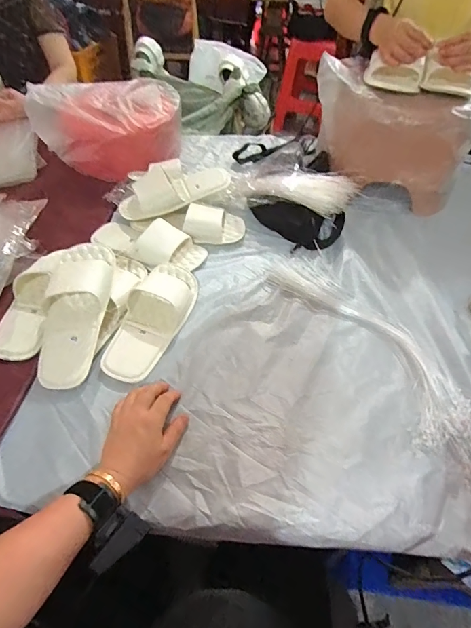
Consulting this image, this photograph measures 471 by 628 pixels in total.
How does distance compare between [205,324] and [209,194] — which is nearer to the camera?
[205,324]

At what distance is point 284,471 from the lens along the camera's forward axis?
19.37 inches

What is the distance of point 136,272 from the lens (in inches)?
28.29

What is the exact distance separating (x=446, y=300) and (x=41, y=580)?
682 mm

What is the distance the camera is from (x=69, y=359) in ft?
1.902

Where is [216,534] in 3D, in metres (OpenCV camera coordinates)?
(-0.022, 0.262, 0.463)

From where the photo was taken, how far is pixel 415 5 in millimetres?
841

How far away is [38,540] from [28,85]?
979 millimetres

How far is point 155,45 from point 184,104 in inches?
10.10

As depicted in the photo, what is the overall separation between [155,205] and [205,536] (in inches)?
23.44

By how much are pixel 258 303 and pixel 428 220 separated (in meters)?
0.467

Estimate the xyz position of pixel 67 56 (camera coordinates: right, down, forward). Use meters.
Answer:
(-0.540, -0.828, 1.258)

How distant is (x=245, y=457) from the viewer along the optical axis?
0.501 m

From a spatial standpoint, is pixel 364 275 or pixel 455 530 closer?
pixel 455 530

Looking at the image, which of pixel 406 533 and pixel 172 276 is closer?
pixel 406 533

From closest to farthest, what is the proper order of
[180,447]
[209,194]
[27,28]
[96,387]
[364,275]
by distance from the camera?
[180,447], [96,387], [364,275], [209,194], [27,28]

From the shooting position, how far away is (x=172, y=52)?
2.379 meters

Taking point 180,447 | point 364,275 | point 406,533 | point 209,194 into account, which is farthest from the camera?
point 209,194

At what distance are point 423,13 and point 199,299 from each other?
80.1 cm

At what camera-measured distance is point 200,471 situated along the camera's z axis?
496mm

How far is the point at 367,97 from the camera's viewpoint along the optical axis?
0.740 meters

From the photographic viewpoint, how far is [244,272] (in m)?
0.730

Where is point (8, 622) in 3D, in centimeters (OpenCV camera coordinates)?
(-19.3, 26.3, 33.3)
